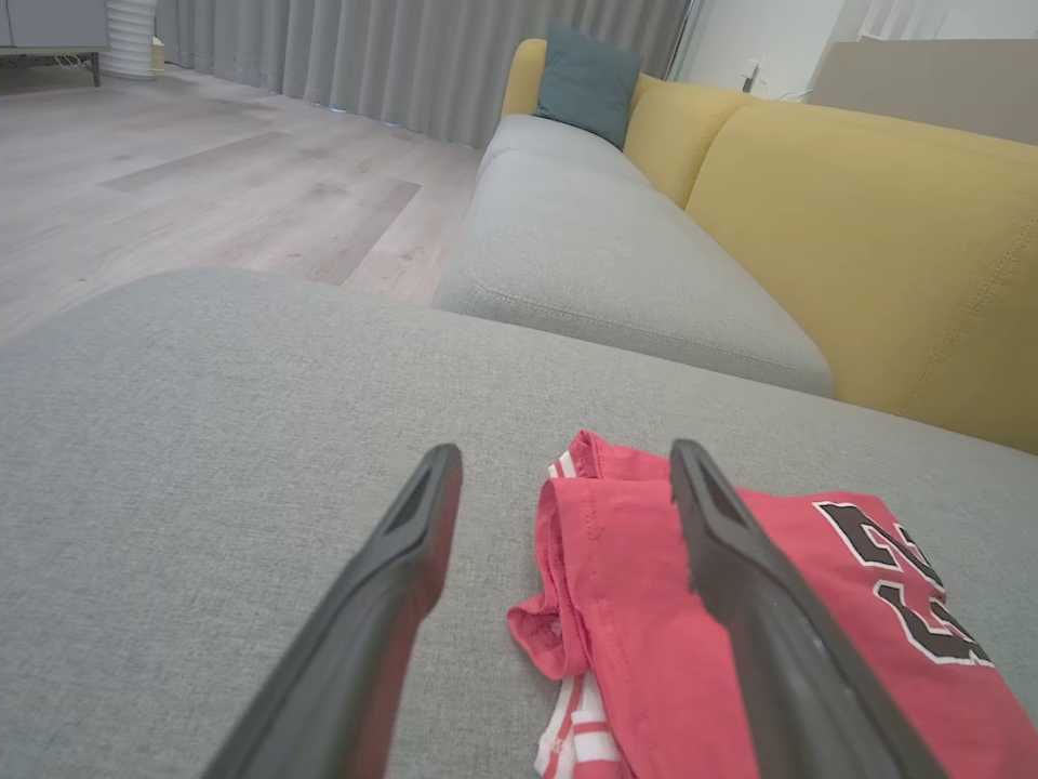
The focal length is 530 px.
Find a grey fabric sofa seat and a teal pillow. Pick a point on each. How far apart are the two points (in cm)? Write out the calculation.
Grey fabric sofa seat: pixel (136, 479), depth ~ 22.7 cm
Teal pillow: pixel (588, 68), depth ~ 240.6 cm
Offset across the image ~ 164.7 cm
Depth offset = 240.6 - 22.7 = 217.9 cm
Straight-line distance = sqrt(offset across the image**2 + depth offset**2) = sqrt(164.7**2 + 217.9**2) = 273.1 cm
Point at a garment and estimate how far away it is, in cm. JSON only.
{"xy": [617, 623], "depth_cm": 20.8}
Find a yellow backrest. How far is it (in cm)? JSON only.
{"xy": [968, 258], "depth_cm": 62.6}
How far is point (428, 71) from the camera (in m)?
3.159
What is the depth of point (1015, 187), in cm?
59.9
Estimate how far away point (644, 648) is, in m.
0.203
